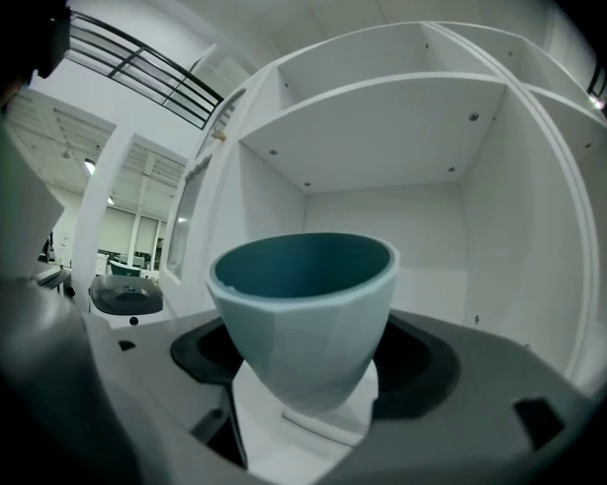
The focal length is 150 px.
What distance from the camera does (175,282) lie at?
223 mm

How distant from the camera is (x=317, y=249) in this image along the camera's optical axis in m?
0.100

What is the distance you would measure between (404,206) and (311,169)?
0.703 ft

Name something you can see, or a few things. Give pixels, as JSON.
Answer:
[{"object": "cup", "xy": [303, 301]}]

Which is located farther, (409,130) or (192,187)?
(192,187)

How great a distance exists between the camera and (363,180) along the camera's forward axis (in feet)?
0.982

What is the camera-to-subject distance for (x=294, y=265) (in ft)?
0.336

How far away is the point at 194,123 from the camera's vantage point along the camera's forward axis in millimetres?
1424

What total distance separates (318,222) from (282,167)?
162mm

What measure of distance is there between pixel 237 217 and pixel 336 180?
225 mm

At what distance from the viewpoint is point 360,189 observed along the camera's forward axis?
0.336m

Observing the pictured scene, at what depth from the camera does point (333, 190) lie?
0.362 m

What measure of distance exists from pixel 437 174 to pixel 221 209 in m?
0.395

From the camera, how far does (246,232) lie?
24.7cm

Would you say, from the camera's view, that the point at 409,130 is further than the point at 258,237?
No

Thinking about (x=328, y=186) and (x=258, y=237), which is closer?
(x=258, y=237)

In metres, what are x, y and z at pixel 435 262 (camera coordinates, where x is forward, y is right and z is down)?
(0.236, 0.259, 0.041)

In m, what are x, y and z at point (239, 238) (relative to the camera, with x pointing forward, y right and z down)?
(0.236, -0.105, -0.006)
